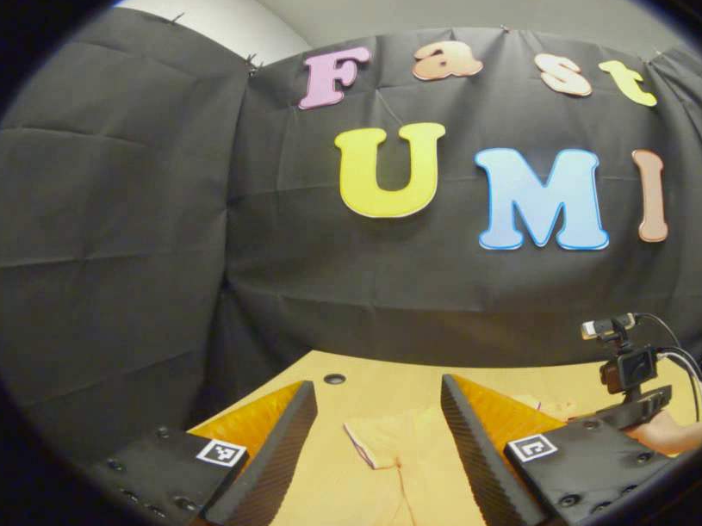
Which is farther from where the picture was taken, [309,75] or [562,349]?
[309,75]

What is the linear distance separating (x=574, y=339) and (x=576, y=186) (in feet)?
1.67

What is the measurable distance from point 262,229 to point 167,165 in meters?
0.50

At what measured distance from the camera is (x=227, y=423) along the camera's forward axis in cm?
9.2

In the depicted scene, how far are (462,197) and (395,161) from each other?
9.94 inches

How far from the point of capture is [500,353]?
2.178 feet

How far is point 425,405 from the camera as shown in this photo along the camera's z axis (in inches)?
21.26

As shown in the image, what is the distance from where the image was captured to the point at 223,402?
97.1cm

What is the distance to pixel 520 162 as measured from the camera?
0.63 metres

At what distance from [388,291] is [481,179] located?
459mm

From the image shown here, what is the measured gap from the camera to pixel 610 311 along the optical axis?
524 millimetres

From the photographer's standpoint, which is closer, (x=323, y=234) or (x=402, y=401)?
(x=402, y=401)

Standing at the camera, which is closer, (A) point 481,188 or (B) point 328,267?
(A) point 481,188

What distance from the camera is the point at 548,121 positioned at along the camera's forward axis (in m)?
0.59

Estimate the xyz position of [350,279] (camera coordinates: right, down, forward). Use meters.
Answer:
(-0.003, 0.057, 0.842)

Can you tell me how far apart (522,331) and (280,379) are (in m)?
0.69

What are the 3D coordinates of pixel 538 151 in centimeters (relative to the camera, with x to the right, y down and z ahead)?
(54.7, -37.5, 61.2)

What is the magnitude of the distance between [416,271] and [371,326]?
23.4 cm

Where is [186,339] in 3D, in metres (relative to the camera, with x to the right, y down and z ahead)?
(-0.624, 0.325, 0.868)

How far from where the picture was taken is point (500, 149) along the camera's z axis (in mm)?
655

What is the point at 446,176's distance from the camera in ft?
2.38
